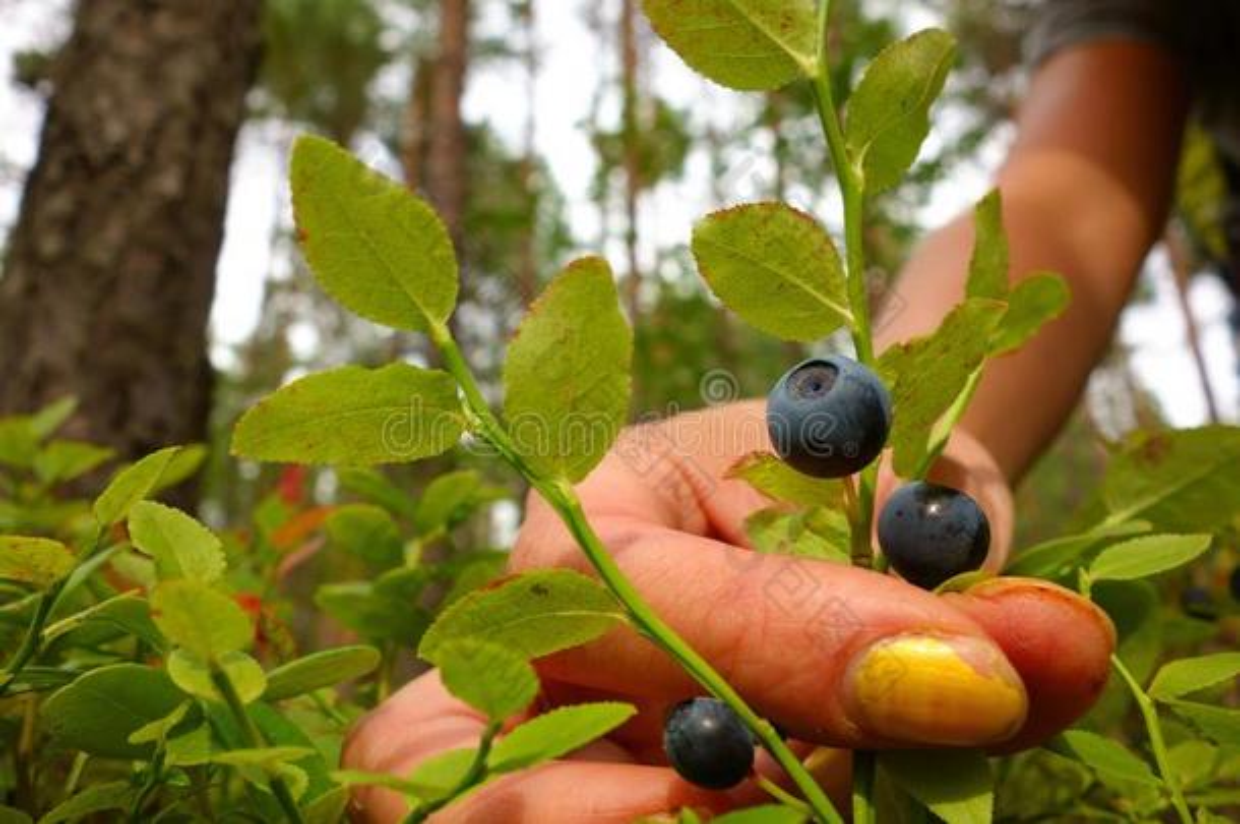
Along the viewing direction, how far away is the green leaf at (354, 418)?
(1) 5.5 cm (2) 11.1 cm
(2) 11.1 cm

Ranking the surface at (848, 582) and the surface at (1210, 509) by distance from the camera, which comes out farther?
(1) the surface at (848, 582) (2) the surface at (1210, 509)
(2) the surface at (1210, 509)

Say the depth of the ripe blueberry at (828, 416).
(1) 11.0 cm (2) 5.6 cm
(1) 11.0 cm

